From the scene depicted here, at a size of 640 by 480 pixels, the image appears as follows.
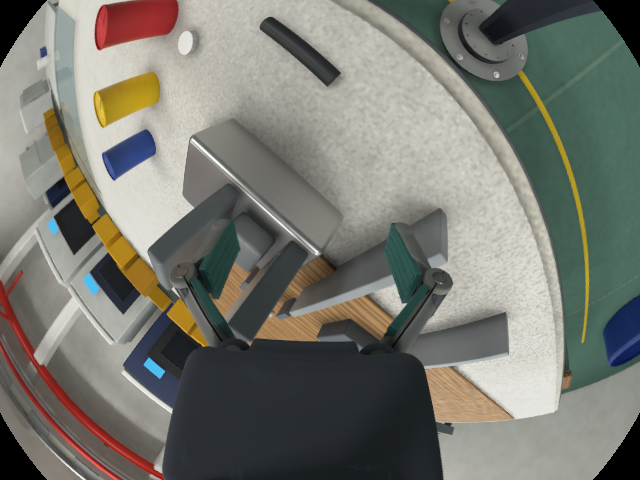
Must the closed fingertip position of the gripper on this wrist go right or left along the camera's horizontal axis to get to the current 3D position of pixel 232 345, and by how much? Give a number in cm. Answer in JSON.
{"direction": "left", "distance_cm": 2.4}

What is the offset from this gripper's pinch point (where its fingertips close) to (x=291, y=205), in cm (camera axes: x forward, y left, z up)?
(9.0, 2.5, 3.3)

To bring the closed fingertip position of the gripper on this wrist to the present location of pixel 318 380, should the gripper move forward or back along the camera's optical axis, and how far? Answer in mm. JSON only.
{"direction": "back", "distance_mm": 90}

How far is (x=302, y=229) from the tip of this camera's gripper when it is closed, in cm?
8.6

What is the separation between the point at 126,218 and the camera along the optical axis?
2.838 feet

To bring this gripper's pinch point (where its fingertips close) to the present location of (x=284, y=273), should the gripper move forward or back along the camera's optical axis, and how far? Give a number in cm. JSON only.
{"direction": "forward", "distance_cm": 6.4}

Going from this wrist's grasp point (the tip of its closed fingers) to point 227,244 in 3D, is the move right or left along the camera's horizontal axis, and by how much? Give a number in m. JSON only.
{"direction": "left", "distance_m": 0.049}

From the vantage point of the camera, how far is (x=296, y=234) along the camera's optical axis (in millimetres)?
219

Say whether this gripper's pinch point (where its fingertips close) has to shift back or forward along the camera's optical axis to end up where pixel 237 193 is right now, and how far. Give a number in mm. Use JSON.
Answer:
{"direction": "forward", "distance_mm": 71}

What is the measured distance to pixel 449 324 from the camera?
313mm

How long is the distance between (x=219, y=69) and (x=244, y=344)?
0.292 meters

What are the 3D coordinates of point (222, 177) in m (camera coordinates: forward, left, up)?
(0.209, 0.103, 0.066)

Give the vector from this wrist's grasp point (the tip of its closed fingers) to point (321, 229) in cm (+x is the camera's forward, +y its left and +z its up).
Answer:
(9.9, -0.7, 0.8)

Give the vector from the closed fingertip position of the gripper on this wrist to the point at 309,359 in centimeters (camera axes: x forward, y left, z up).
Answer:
(-8.4, -0.2, -3.5)

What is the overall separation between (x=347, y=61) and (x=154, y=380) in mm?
4302

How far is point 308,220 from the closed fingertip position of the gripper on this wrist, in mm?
96

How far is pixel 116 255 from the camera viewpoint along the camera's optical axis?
1.161 metres

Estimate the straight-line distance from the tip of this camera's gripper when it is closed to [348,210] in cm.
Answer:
13.3

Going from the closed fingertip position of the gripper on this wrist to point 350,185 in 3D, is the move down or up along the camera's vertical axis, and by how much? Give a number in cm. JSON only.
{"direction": "up", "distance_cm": 5.7}

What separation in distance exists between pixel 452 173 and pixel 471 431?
5.631 m
